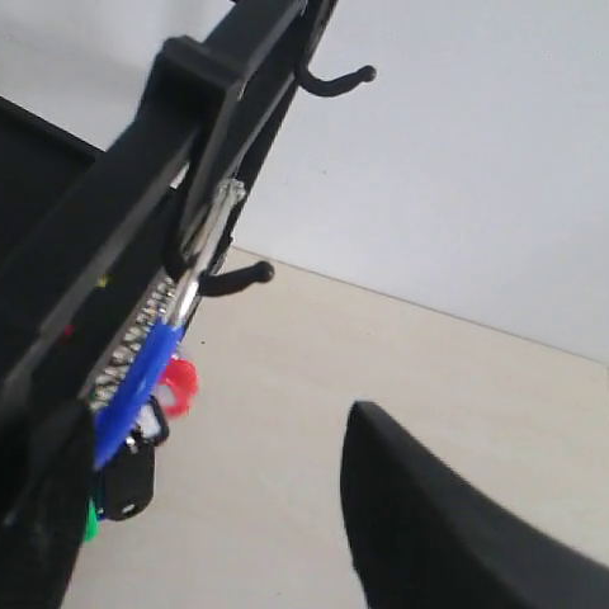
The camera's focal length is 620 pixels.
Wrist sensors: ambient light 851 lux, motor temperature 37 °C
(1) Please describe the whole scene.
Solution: A black rack with bars and curved hooks runs diagonally across the left side, with a blue-handled tool and some small red, green and black items near it. Behind it are a pale beige surface and a plain whitish wall. Dark, blurry gripper fingers show at the bottom of the view.
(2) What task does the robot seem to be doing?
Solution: Perhaps hanging or picking items at a hook rack
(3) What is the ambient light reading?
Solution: 851 lux
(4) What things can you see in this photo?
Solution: Black bar, hooks, blue-handled tool, small coloured items, gripper fingers
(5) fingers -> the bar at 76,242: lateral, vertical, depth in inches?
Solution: left by 0.8, up by 1.8, back by 0.6
